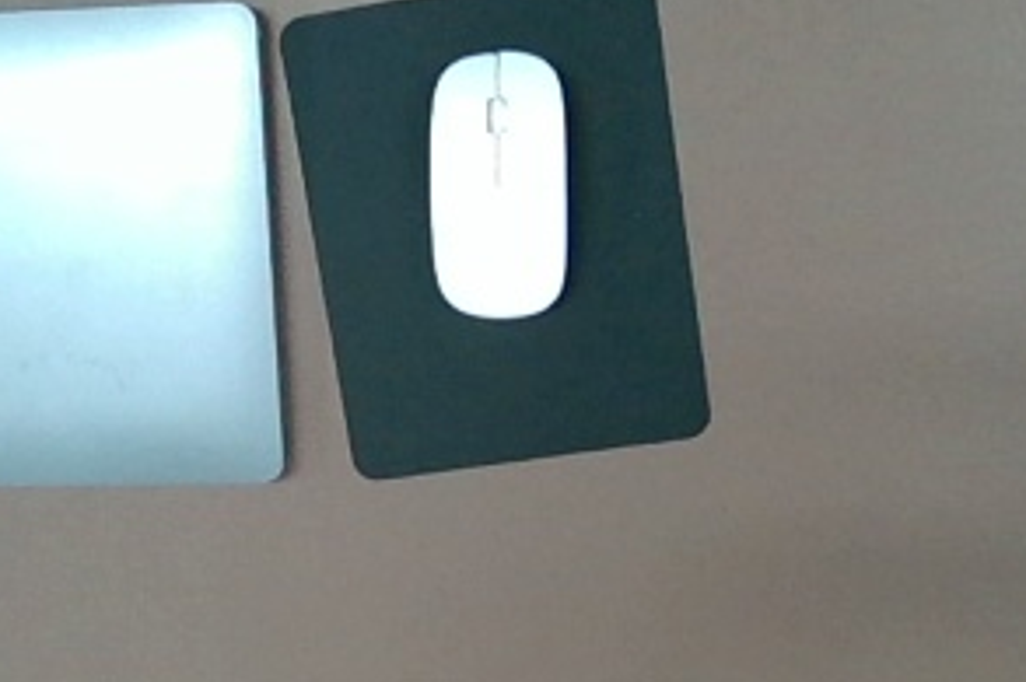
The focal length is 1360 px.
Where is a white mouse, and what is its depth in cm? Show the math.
Position in the image: (495, 110)
Edge pixels: (498, 50), (498, 316)
Span in pixels = 316 - 50 = 266 px
True span ≈ 11.3 cm
Depth = focal length * true span / span in pixels = 1360 * 11.3 / 266 = 57.8 cm
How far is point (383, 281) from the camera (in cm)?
60.9
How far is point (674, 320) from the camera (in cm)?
60.5
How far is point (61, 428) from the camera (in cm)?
62.2
